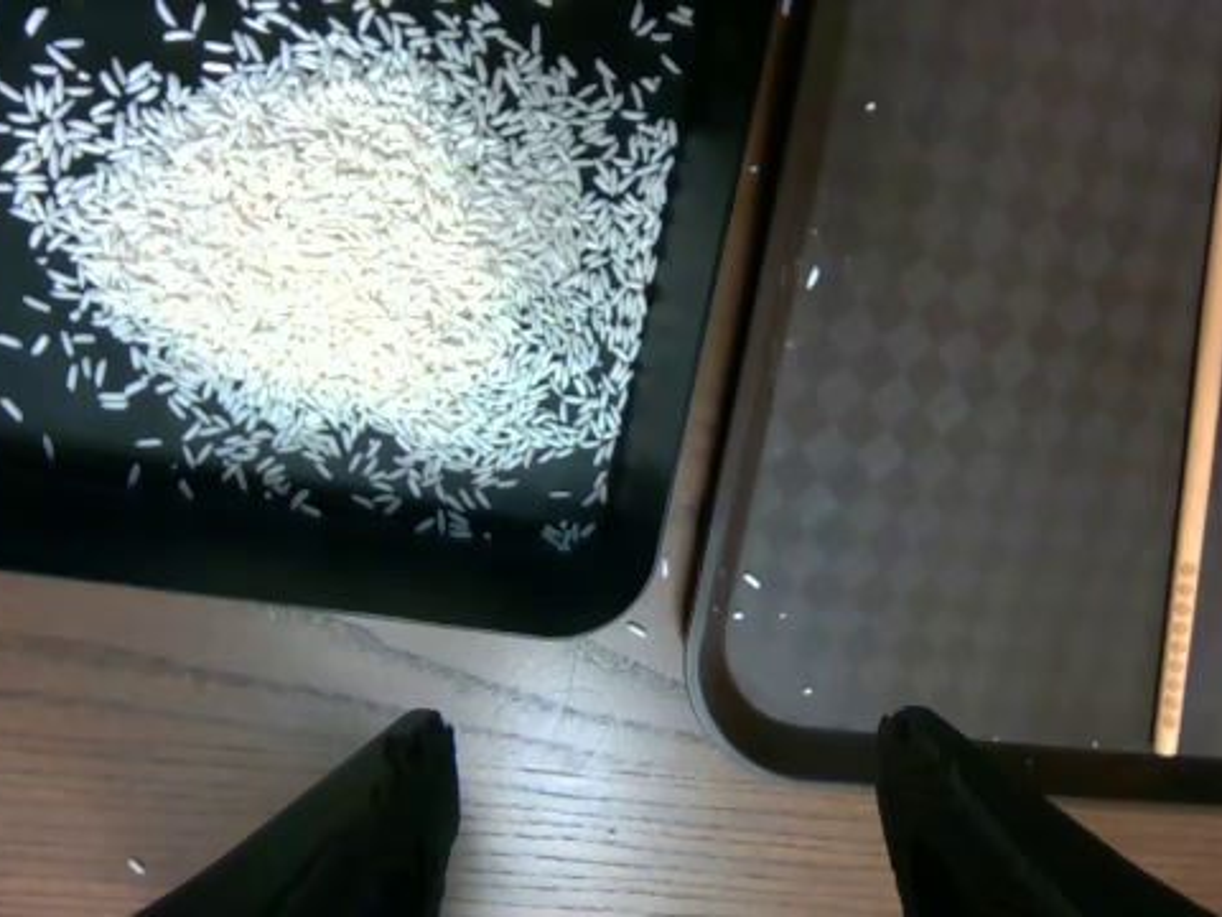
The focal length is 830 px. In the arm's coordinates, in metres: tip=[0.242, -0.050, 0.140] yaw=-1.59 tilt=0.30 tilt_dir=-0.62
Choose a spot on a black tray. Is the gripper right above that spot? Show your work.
Black tray: pixel (39, 520)
Where the gripper would land: (567, 471)
Offset right in the picture ≈ -0.136 m
Offset up in the picture ≈ -0.008 m
Picture right, in the arm's axes = (cos(yaw), sin(yaw)) = (cos(-1.59), sin(-1.59)) = (-0.019, -1.000)
Picture up, in the arm's axes = (-sin(yaw), cos(yaw)) = (1.000, -0.019)
Move = offset right * picture right + offset up * picture up = -0.136 * (-0.019, -1.000) + (-0.008) * (1.000, -0.019) = (-0.005, 0.136) m
Target = tip + move = (0.242, -0.050) + (-0.005, 0.136) = (0.237, 0.086) m
Distance to move = sqrt((-0.005)^2 + 0.136^2) = 0.136 m
Lined up (within 0.02 m)? 0.136 >= 0.02, so no
